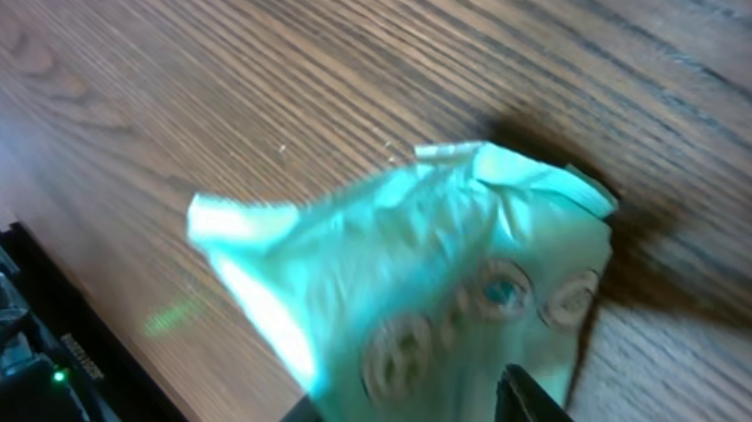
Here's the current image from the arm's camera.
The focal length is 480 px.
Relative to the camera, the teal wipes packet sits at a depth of eight centimetres.
